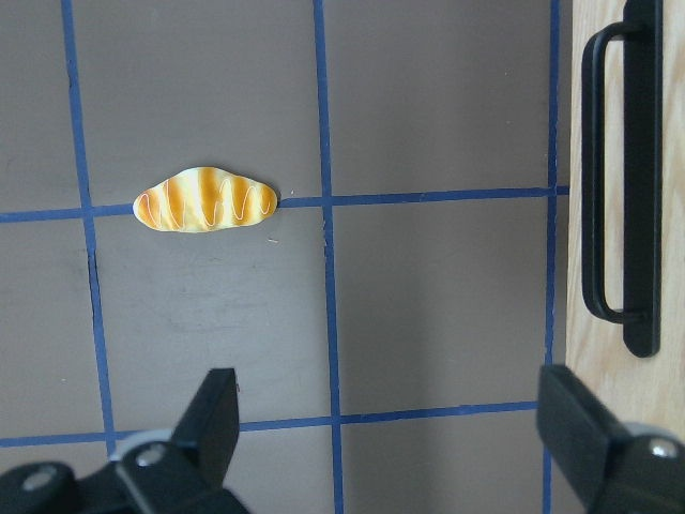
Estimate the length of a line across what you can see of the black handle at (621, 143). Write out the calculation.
Physical size ~ 18.0 cm
Edges: (621, 21), (621, 322)
Apparent size = 322 - 21 = 301 px
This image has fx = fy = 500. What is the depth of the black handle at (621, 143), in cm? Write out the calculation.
Distance = focal length * physical size / apparent size = 500 * 18.0 / 301 = 29.9 cm
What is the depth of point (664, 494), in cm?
8.3
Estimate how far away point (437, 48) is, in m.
0.50
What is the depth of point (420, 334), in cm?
54.2
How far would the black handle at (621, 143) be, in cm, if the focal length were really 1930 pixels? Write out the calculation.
Distance = focal length * physical size / apparent size = 1930 * 18.0 / 301 = 115.4 cm
